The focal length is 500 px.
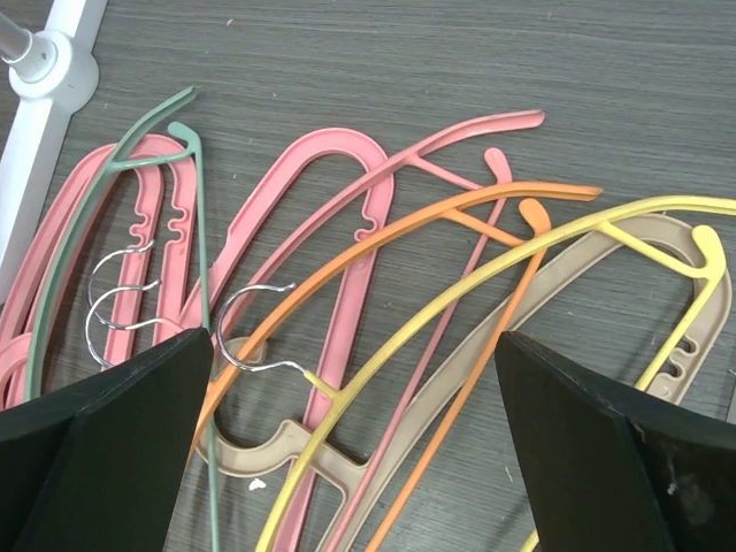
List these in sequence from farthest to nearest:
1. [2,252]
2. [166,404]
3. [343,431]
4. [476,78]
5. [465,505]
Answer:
[2,252] > [476,78] > [343,431] > [465,505] > [166,404]

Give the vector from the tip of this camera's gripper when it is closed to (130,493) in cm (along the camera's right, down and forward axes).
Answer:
(-4.3, 2.4, -5.0)

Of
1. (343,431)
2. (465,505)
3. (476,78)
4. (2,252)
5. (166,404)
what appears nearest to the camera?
(166,404)

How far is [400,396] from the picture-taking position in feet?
0.918

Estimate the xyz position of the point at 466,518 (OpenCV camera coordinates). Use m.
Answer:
(0.052, 0.127, 0.260)

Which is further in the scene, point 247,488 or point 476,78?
point 476,78

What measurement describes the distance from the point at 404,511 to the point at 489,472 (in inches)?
1.99

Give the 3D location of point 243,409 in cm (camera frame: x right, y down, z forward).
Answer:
(-7.5, 8.1, 29.7)

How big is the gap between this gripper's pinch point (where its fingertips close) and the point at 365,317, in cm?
14.5

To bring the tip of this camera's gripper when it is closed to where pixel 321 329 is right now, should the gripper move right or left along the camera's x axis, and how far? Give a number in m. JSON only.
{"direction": "left", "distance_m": 0.022}

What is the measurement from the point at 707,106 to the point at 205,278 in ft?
1.018

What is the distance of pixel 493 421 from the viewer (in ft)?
0.877

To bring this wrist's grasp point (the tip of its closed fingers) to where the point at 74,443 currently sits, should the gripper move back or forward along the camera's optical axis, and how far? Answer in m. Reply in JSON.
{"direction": "back", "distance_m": 0.070}

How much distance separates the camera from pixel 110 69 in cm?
37.8

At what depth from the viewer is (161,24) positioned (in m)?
0.377

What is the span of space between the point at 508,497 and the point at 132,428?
21.7cm

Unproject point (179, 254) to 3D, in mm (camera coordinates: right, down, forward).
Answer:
(-124, -14, 325)

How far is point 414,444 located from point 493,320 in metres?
0.081

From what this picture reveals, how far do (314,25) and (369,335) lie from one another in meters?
0.220

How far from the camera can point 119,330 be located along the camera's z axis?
31.9cm

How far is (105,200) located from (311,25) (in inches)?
7.55

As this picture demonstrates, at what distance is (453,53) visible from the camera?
1.052 feet

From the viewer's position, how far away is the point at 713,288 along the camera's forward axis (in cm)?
25.4

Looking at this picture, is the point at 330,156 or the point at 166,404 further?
the point at 330,156

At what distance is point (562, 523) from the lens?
4.06 inches

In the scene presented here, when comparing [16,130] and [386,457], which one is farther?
[16,130]

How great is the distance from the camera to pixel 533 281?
27.3 centimetres
